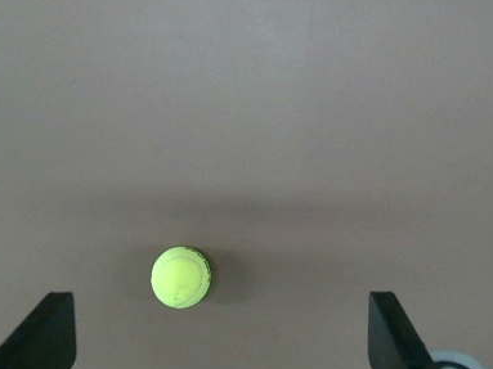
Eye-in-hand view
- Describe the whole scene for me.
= A yellow-green tennis ball sits on a plain grey-brown surface, left of centre in the lower half. Two dark gripper fingers poke in at the bottom left and bottom right corners. A bit of something pale and rounded shows at the bottom right edge, and the rest of the surface is empty.
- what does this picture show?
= A wrist camera view of a tennis ball on a bare grey-brown surface, with two black gripper fingers at the bottom corners.
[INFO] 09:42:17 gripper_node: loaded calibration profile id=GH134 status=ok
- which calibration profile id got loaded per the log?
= GH134
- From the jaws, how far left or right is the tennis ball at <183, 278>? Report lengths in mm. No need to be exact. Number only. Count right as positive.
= -69
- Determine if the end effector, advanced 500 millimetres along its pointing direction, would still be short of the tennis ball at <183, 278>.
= nope
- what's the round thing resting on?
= a plain grey-brown surface
